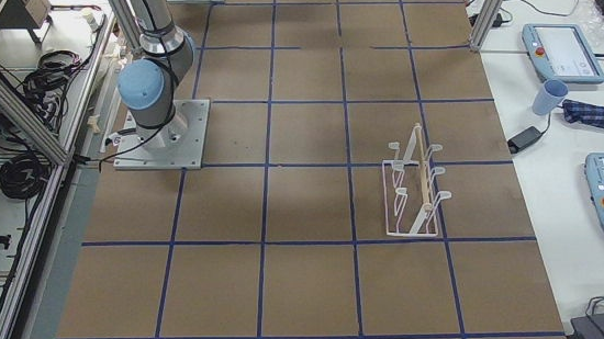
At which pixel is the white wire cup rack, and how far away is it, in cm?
(411, 199), 111.8 cm
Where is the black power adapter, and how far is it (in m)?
(517, 142), 1.286 m
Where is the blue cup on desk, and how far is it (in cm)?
(551, 92), 130.4 cm
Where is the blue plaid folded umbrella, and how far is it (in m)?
(574, 111), 1.331 m
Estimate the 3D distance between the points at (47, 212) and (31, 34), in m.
1.195
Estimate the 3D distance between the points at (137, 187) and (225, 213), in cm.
27.0
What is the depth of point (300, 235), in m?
1.075
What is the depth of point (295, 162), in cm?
118.5
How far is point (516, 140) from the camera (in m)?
1.286
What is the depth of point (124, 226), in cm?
108.8
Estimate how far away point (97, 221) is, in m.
1.096
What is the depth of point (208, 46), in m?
1.432
